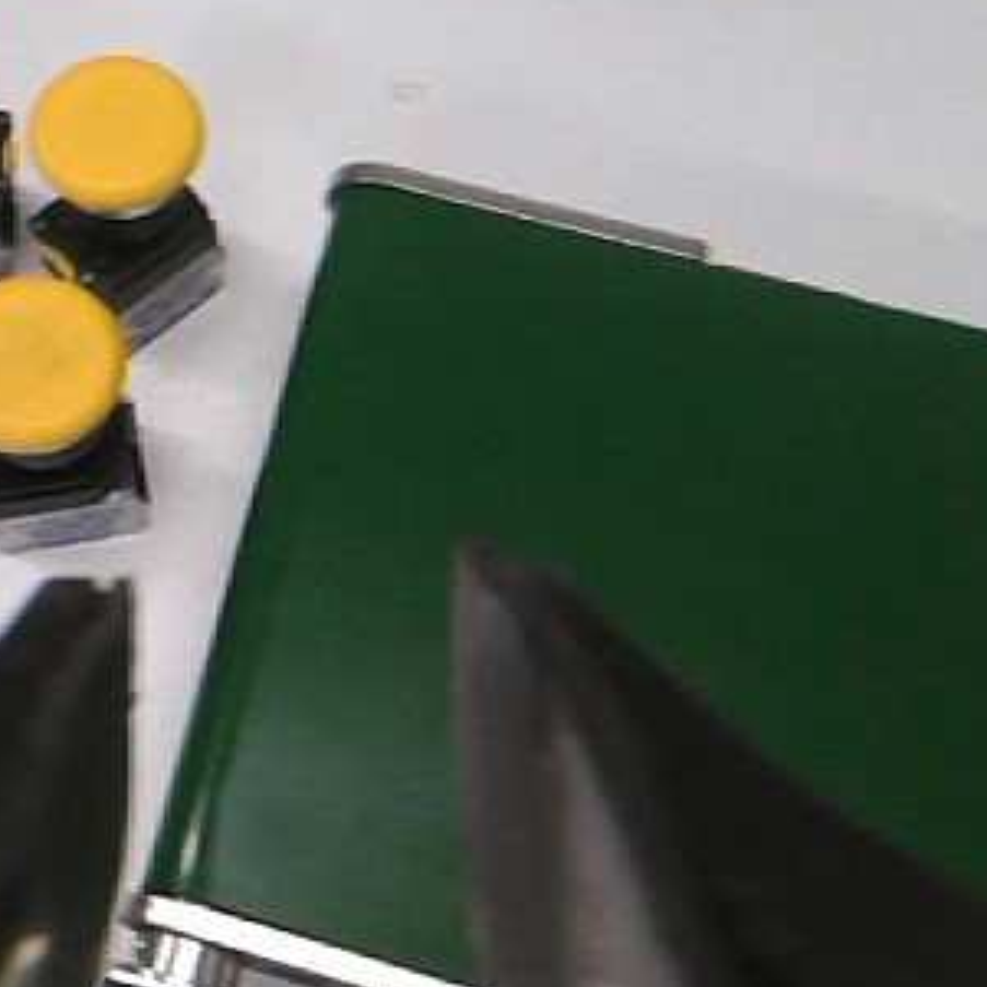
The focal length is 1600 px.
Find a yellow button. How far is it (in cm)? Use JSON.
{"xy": [116, 132], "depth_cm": 34.2}
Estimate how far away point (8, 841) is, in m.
0.089
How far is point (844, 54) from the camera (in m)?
0.449
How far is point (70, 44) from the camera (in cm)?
44.5
